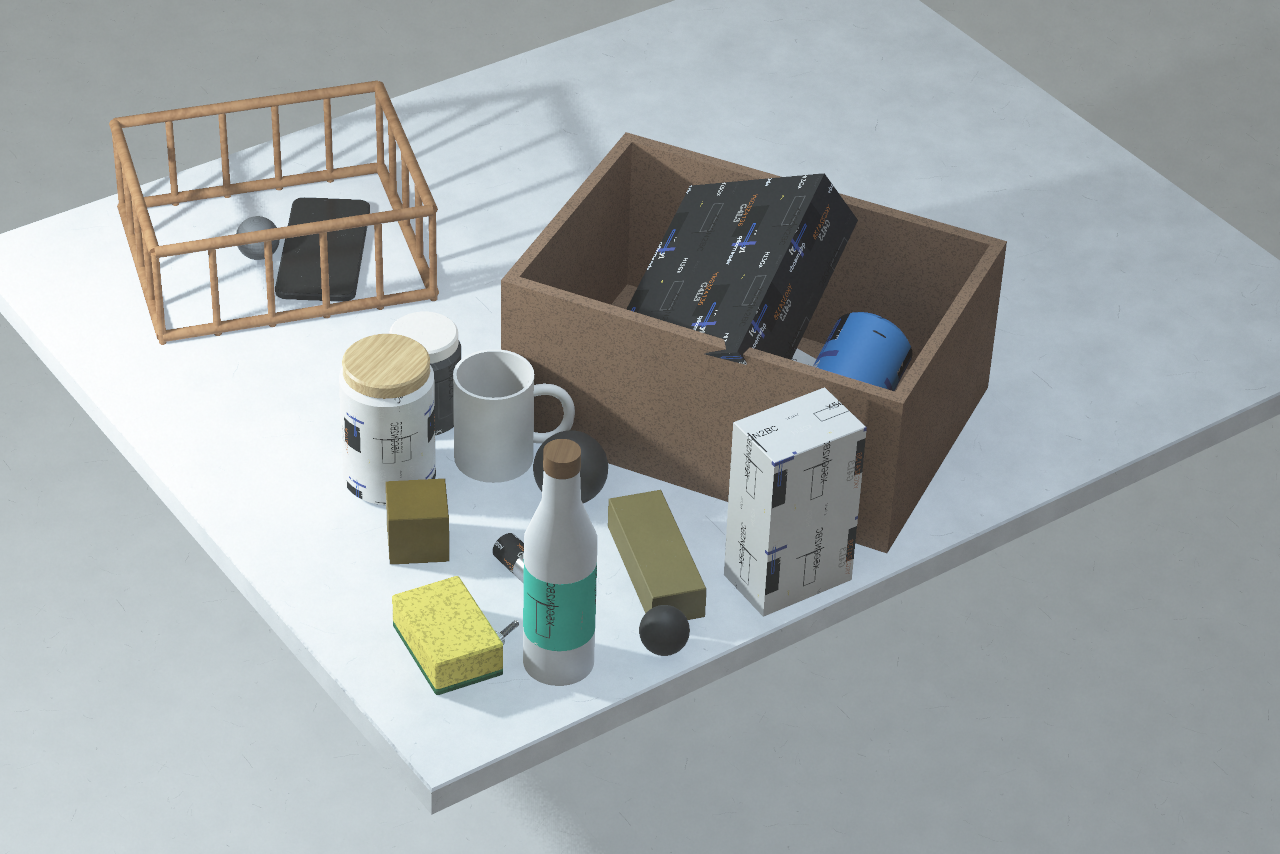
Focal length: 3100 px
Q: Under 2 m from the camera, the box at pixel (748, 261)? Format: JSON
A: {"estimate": false}
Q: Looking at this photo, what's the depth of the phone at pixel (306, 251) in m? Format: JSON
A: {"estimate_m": 3.02}
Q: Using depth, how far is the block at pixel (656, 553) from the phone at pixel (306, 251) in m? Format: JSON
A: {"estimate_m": 0.57}
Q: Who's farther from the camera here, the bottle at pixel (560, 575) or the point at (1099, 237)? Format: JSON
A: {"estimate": "point at (1099, 237)"}
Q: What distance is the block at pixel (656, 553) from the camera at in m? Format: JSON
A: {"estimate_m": 2.66}
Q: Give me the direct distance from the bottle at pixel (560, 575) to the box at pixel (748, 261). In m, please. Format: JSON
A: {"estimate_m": 0.38}
